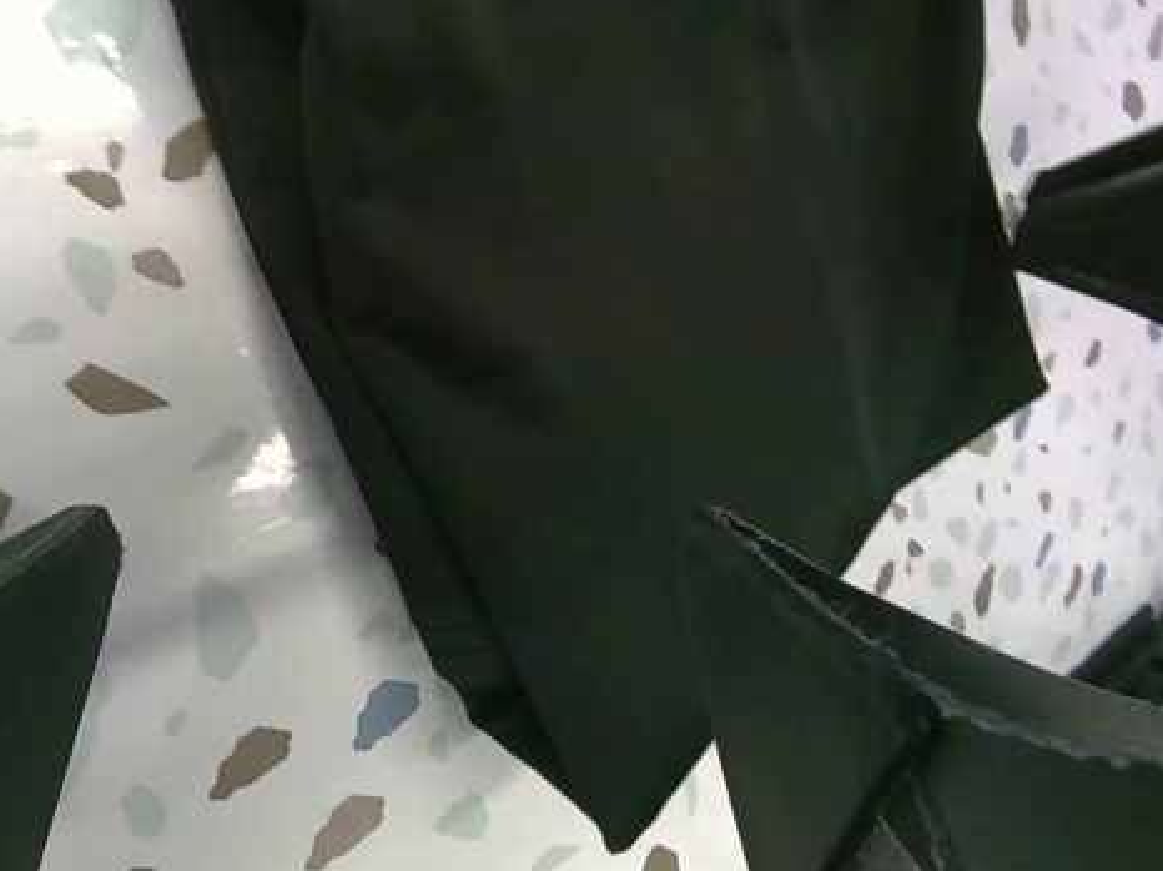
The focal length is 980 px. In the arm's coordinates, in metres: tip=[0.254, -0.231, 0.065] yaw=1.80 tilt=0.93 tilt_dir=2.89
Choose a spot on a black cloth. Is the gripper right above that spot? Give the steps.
Black cloth: pixel (590, 83)
Spot straight below the gripper: (257, 475)
Error right in the picture ~ 0.064 m
Error up in the picture ~ 0.081 m
Picture right, in the arm's axes = (cos(yaw), sin(yaw)) = (cos(1.80), sin(1.80)) = (-0.227, 0.974)
Picture up, in the arm's axes = (-sin(yaw), cos(yaw)) = (-0.974, -0.227)
Move = error right * picture right + error up * picture up = 0.064 * (-0.227, 0.974) + 0.081 * (-0.974, -0.227) = (-0.093, 0.044) m
Target = tip + move = (0.254, -0.231) + (-0.093, 0.044) = (0.161, -0.187) m
Length of the move = sqrt((-0.093)**2 + 0.044**2) = 0.103 m
Lined up (within 0.02 m)? 0.103 >= 0.02, so no
